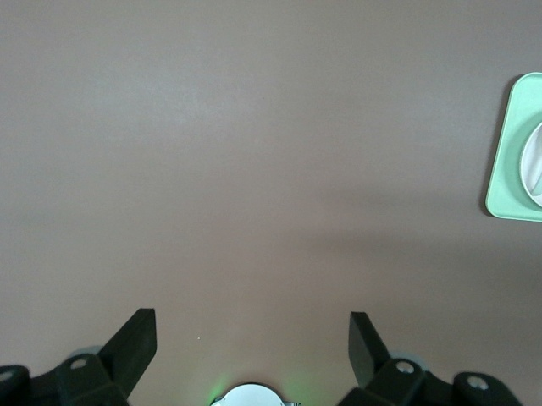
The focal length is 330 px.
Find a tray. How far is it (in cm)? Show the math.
Position in the image: (509, 200)
Endpoints: (514, 85), (514, 218)
Span in pixels = 218 - 85 = 133 px
Physical span: about 24.7 cm
Depth = focal length * physical span / span in pixels = 330 * 24.7 / 133 = 61.3 cm
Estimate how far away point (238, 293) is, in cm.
67.9
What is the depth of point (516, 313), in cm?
67.4
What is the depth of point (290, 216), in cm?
64.6
